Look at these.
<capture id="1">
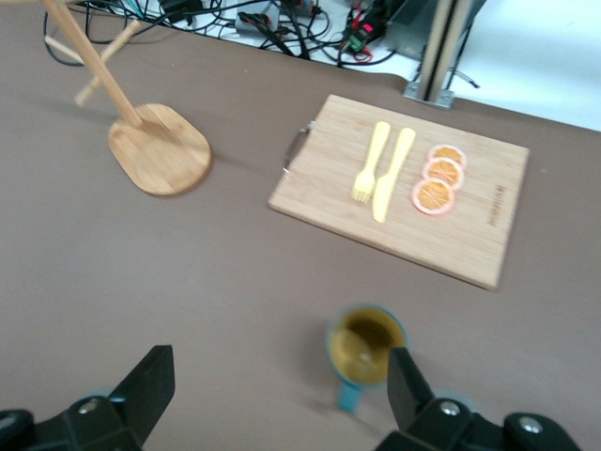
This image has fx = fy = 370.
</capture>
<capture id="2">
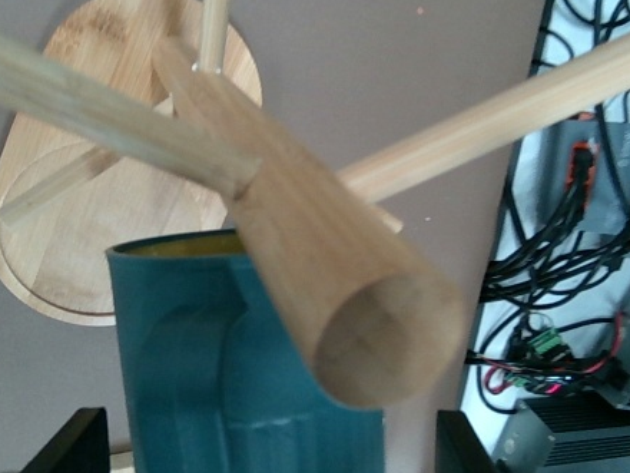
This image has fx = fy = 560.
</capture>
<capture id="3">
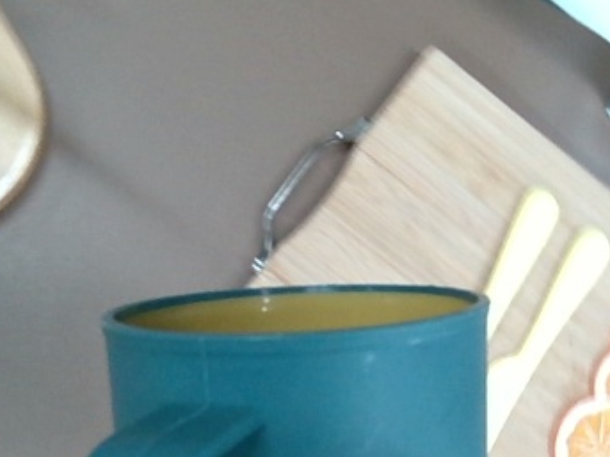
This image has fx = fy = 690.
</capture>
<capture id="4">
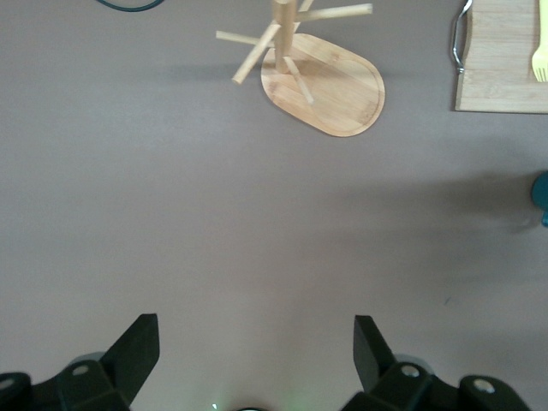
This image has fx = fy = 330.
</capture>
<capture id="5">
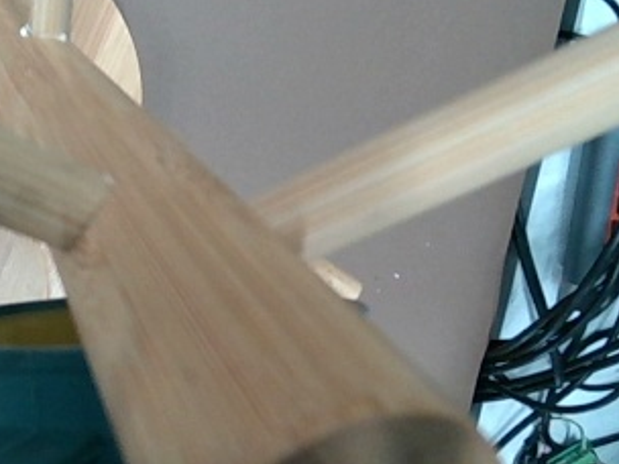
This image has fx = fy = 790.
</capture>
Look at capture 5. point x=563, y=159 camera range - 0.44 meters
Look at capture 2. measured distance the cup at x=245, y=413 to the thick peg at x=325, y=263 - 0.05 meters
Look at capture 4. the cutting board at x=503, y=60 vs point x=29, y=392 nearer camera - point x=29, y=392
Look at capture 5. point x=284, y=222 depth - 0.09 meters
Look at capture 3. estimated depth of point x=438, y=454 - 0.11 meters
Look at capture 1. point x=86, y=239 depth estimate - 0.56 meters
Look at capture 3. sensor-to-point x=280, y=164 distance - 0.41 meters
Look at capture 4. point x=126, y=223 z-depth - 0.62 meters
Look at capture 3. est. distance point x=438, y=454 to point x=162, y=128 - 0.32 meters
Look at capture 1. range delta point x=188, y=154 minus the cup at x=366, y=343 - 0.19 meters
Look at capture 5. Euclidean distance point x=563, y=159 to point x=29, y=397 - 0.39 meters
